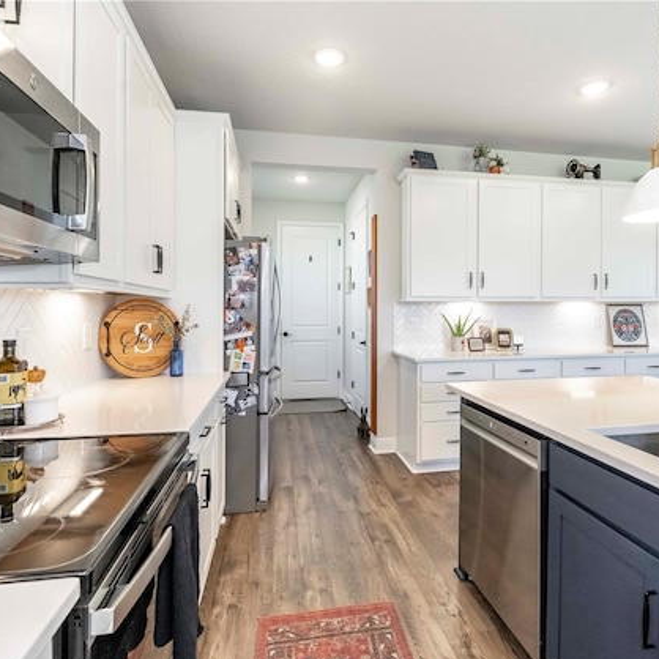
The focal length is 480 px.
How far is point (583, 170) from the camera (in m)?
4.18
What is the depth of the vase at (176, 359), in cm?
256.2
